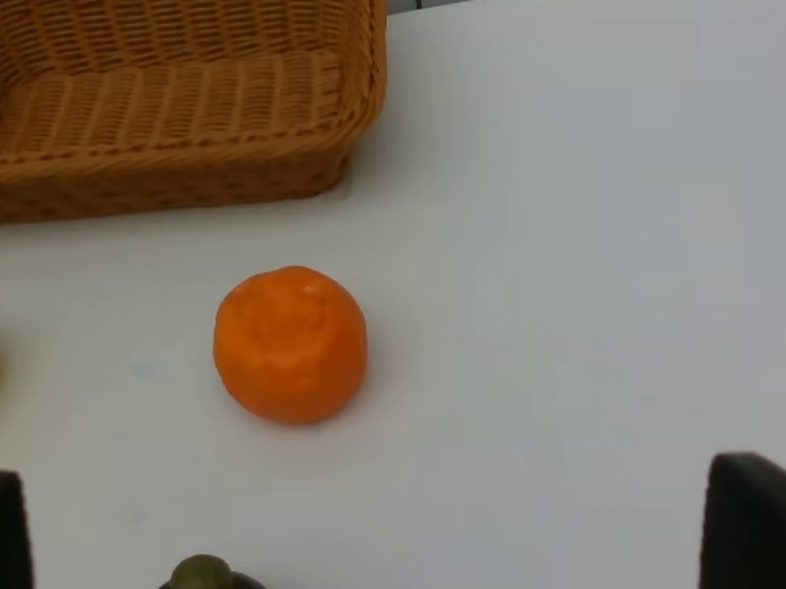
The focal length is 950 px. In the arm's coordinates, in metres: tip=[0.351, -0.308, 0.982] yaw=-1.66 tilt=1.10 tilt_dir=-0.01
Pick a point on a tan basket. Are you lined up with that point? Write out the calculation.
Tan basket: pixel (130, 174)
Going straight down, the gripper lands: below the picture
Offset right in the picture ≈ -0.142 m
Offset up in the picture ≈ 0.305 m
Picture right, in the arm's axes = (cos(yaw), sin(yaw)) = (cos(-1.66), sin(-1.66)) = (-0.089, -0.996)
Picture up, in the arm's axes = (-sin(yaw), cos(yaw)) = (0.996, -0.089)
Move = offset right · picture right + offset up · picture up = -0.142 · (-0.089, -0.996) + 0.305 · (0.996, -0.089) = (0.316, 0.114) m
Target = tip + move = (0.351, -0.308) + (0.316, 0.114) = (0.667, -0.194) m
Length of the move = √(0.316² + 0.114²) = 0.336 m
Lined up (within 0.02 m)? 0.336 ≥ 0.02, so no
